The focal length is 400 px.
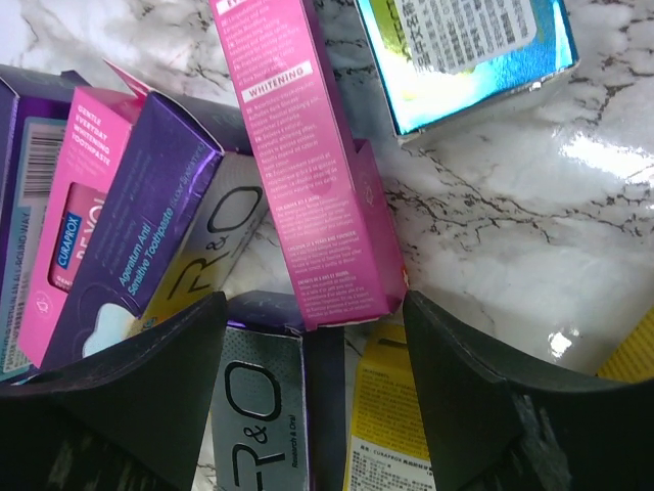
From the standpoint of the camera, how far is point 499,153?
14.3 centimetres

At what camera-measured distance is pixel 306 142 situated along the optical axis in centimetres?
13.0

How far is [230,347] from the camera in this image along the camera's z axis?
15.6cm

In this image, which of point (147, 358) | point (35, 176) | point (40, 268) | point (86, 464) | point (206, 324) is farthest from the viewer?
point (40, 268)

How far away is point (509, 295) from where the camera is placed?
151 millimetres

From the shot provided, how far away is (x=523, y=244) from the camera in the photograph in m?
0.14

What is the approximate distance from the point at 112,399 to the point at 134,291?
0.332 ft

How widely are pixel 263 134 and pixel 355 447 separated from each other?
11.8cm

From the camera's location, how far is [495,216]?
147 millimetres

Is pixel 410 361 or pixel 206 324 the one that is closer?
pixel 206 324

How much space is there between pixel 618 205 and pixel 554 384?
98 mm

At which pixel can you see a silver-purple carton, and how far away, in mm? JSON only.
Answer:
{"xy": [261, 409], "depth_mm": 156}

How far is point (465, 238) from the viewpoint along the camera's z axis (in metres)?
0.15

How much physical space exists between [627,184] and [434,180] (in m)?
0.06

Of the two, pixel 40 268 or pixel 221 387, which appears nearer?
pixel 221 387

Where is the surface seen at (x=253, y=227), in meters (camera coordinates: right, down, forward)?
(-0.035, -0.009, 0.186)

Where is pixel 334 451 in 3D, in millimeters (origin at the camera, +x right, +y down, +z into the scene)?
(2, 83, 162)

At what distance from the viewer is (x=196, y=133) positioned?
13.5cm
